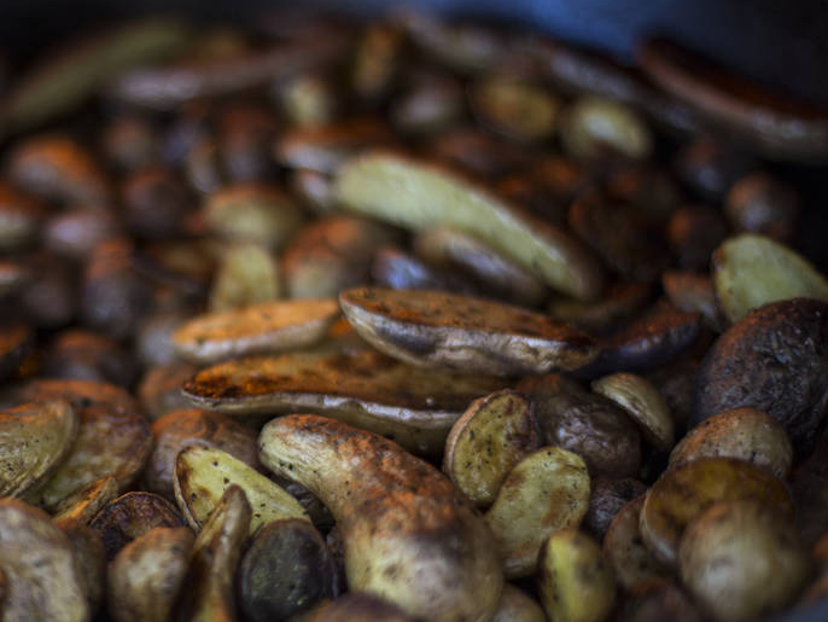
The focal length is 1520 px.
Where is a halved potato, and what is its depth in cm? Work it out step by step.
Position in the image: (467, 213)
Edge pixels: (345, 164), (601, 277)
Size in the image = sqrt((601 - 345)^2 + (277 - 164)^2) = 280 px
Actual size ≈ 7.5 cm
Distance from the camera = focal length * actual size / size in the image = 1520 * 7.5 / 280 = 40.7 cm
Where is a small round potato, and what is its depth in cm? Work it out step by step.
Position in the image: (744, 563)
Edge pixels: (707, 617), (777, 507)
Size in the image = sqrt((777 - 707)^2 + (617 - 507)^2) = 130 px
Actual size ≈ 2.5 cm
Distance from the camera = focal length * actual size / size in the image = 1520 * 2.5 / 130 = 29.2 cm
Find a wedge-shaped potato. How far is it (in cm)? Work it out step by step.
Position in the image: (345, 391)
Edge pixels: (188, 382), (502, 387)
Size in the image = sqrt((502 - 188)^2 + (387 - 382)^2) = 314 px
Actual size ≈ 7.4 cm
Distance from the camera = focal length * actual size / size in the image = 1520 * 7.4 / 314 = 35.8 cm
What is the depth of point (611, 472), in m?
0.34
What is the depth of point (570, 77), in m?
0.46
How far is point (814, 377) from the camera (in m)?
0.34
